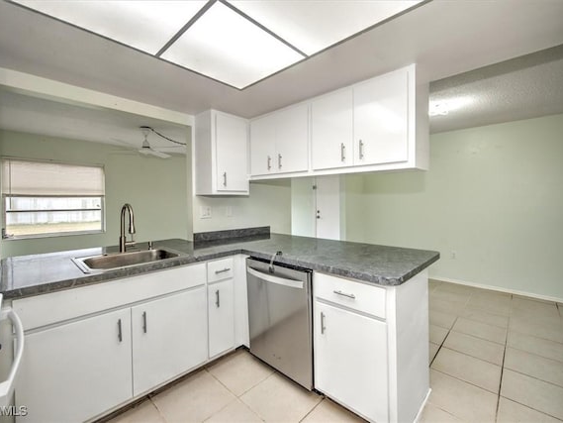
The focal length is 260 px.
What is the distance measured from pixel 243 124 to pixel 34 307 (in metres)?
2.11

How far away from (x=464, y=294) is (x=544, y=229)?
3.96ft

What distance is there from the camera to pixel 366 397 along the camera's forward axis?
4.63ft

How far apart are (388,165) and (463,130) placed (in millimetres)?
2839

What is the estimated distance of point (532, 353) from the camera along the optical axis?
2.17 m

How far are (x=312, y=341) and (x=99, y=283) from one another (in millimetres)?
1296

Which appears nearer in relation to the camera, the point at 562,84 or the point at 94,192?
the point at 562,84

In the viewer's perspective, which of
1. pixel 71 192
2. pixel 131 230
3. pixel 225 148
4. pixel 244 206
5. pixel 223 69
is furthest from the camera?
pixel 71 192

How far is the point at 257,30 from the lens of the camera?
1250mm

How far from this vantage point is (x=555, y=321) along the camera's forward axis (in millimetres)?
2700

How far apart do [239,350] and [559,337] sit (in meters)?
2.87

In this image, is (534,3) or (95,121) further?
(95,121)

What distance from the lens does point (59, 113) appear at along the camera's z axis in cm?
279

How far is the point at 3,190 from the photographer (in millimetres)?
3403

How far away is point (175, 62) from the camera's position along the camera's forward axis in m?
1.52

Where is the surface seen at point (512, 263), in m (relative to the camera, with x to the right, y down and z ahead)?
(3.00, 0.67, 3.45)

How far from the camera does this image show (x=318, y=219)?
14.7 ft

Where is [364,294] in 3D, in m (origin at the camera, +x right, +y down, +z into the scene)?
(0.44, 0.44, 1.39)

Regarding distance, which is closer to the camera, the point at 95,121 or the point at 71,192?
the point at 95,121

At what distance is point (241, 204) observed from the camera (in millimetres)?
2907

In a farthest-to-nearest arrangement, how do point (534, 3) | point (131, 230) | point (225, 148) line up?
point (225, 148) > point (131, 230) > point (534, 3)

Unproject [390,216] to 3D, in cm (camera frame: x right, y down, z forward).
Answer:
(188, 9, 452)

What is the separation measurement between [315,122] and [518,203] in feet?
10.1
